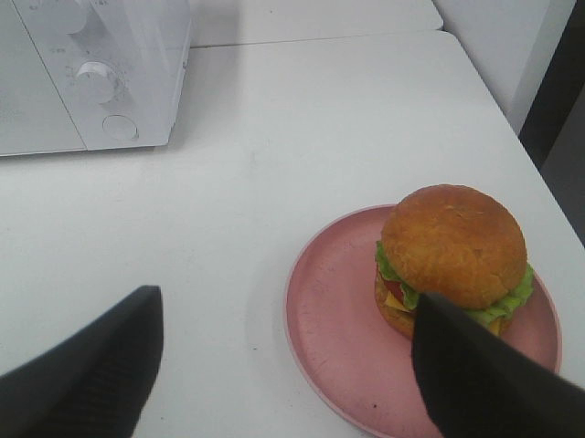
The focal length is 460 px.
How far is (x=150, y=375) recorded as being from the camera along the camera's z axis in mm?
110

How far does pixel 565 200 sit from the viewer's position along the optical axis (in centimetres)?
111.6

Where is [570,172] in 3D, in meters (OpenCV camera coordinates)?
(0.655, -0.069, 1.087)

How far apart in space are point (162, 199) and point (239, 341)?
0.186 m

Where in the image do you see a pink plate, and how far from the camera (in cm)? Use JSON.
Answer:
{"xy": [338, 338], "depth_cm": 36.4}

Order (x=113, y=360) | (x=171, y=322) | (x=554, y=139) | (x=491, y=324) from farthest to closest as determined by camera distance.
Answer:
(x=554, y=139) → (x=171, y=322) → (x=491, y=324) → (x=113, y=360)

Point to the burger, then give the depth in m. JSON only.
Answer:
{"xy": [452, 260], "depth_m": 0.303}

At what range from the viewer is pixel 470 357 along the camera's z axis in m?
0.092

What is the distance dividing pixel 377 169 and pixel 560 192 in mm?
850

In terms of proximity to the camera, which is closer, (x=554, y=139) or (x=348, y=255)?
(x=348, y=255)

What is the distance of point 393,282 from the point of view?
0.338 m

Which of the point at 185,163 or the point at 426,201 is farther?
the point at 185,163

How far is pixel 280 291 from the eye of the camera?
0.400 meters

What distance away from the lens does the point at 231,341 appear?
37.2 cm

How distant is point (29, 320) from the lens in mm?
399

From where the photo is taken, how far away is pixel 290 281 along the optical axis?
0.379 meters

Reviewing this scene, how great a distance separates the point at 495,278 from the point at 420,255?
4.9cm

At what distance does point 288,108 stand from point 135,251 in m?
0.257

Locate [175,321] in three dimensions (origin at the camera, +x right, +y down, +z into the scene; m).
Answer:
(-0.099, 0.101, 0.388)
